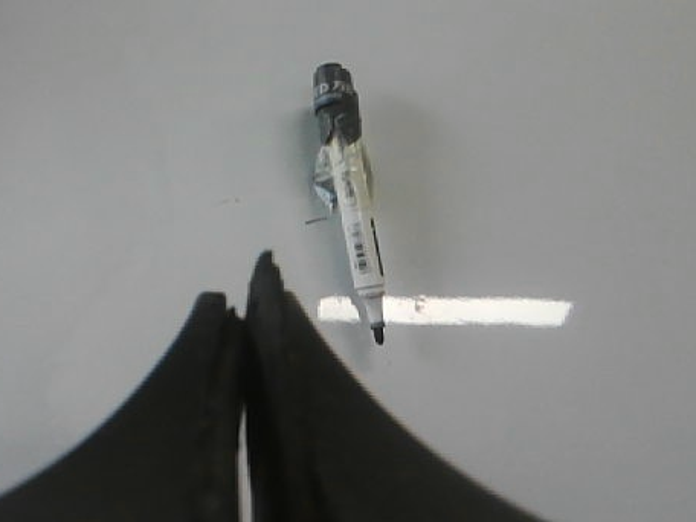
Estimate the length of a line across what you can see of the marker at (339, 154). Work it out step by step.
Physical span ≈ 11.4 cm
Opposite edges: (328, 63), (356, 293)
Span in pixels = √((356 − 328)² + (293 − 63)²) = 232 px
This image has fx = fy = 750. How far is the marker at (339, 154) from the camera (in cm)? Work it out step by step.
Depth = focal length × physical span / span in pixels = 750 × 11.4 / 232 = 36.9 cm
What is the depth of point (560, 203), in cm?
38.2
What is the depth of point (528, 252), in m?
0.376
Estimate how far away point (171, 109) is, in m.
0.399
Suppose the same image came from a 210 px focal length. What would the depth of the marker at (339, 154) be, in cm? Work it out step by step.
Depth = focal length × physical span / span in pixels = 210 × 11.4 / 232 = 10.3 cm
